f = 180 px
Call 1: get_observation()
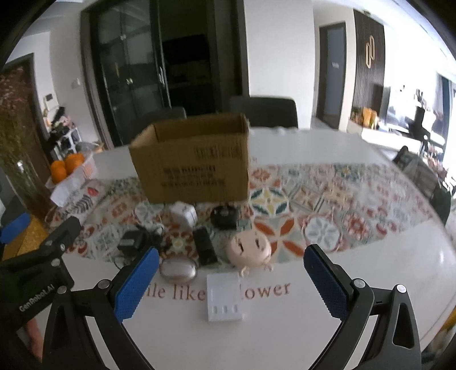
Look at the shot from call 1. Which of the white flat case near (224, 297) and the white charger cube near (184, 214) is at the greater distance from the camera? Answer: white charger cube
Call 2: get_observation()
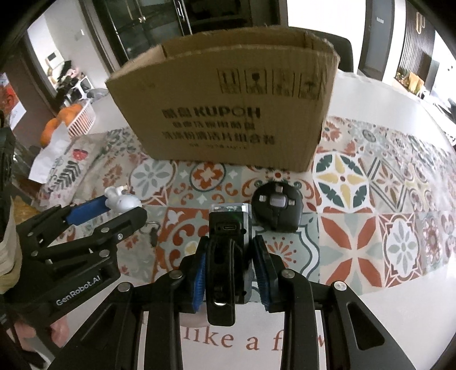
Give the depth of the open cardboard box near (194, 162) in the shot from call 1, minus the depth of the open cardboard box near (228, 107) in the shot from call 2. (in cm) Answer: 17.2
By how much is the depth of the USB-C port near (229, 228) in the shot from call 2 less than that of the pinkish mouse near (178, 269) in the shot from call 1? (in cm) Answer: 12.9
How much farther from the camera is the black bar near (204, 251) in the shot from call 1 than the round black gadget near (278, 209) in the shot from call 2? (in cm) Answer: 9.8
